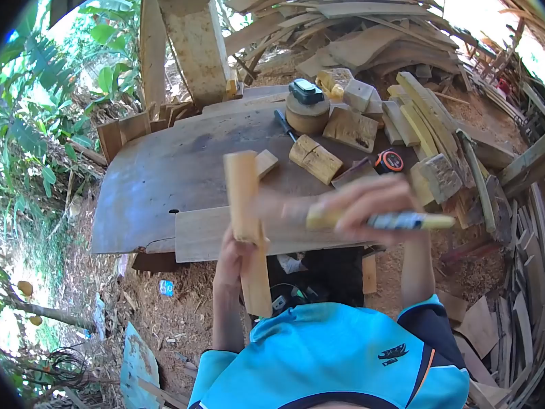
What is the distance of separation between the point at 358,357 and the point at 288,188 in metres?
0.332

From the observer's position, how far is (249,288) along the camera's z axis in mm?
288

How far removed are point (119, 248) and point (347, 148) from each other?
23.91 inches

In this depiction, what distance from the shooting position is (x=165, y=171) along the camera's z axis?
0.476 meters

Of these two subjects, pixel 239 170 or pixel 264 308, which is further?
pixel 264 308

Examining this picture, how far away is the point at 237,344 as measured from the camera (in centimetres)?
31.9

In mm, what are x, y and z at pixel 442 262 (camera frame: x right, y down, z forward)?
(1071, 362, 970)

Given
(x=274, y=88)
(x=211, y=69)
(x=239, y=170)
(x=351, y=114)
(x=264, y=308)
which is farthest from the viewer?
(x=274, y=88)

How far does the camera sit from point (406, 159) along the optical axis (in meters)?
0.439

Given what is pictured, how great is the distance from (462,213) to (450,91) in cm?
251.5

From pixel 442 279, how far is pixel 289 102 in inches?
53.04

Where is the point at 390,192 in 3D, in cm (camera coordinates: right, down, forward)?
(10.5, -1.1, 16.6)

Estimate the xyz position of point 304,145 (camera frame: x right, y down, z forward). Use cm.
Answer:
(6.5, -12.1, 41.6)

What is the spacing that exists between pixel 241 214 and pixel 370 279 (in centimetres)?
100.3

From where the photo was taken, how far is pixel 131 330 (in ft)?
4.260

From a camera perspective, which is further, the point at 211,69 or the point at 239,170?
the point at 211,69

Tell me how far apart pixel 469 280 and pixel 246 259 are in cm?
156.3

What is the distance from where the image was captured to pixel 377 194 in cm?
17.0

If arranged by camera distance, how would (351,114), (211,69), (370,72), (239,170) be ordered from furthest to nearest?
1. (370,72)
2. (211,69)
3. (351,114)
4. (239,170)

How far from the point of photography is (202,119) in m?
0.540

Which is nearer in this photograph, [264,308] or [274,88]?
[264,308]

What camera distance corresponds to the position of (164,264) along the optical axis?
3.981 ft

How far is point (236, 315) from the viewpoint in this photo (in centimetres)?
31.4
